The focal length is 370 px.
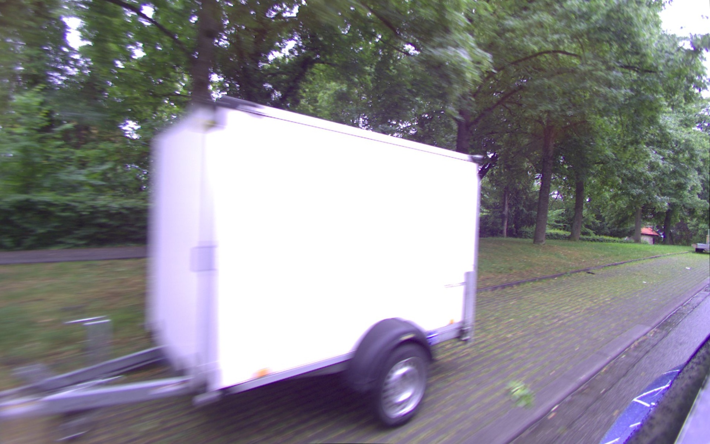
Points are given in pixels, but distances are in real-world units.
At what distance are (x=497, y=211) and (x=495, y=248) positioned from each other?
2407 centimetres

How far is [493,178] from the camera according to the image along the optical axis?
29905mm

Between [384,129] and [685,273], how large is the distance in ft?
42.9

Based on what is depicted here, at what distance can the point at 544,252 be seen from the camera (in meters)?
12.7

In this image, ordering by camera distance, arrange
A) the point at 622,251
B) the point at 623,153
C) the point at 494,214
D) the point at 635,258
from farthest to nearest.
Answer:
the point at 494,214 > the point at 622,251 > the point at 635,258 > the point at 623,153

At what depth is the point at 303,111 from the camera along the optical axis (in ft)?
7.33

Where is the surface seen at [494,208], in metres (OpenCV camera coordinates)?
(14.12, -0.91, 35.93)

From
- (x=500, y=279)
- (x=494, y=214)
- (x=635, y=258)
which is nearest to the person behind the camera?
(x=500, y=279)

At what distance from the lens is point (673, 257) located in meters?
16.7

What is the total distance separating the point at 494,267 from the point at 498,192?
984 inches

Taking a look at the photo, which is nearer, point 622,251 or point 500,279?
point 500,279

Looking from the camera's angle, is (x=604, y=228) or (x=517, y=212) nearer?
(x=517, y=212)

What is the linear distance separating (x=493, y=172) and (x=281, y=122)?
29597 mm

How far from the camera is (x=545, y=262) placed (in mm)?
10815

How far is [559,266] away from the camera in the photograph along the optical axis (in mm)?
10344

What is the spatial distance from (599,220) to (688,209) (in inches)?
416

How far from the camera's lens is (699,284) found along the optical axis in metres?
9.10

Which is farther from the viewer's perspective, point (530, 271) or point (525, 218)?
point (525, 218)

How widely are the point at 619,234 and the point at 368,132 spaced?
2282 inches

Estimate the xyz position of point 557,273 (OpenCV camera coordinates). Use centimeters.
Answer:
(532, 138, 942)

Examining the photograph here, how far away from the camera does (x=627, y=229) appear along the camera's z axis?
47507 millimetres

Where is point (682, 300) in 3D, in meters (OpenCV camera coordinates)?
(6.39, 1.53, 7.07)

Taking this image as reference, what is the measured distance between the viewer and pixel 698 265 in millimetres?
13587
